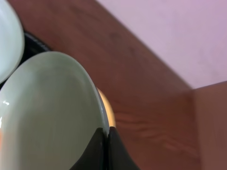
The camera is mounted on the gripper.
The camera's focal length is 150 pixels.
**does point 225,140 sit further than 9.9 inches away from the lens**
Yes.

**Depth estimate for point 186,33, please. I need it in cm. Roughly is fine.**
54 centimeters.

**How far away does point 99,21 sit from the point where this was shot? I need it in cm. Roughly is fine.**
46 centimeters.

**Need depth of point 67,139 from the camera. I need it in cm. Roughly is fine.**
13 centimeters.

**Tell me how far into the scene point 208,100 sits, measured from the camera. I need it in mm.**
738 millimeters.

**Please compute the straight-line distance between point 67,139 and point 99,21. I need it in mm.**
414 millimeters.

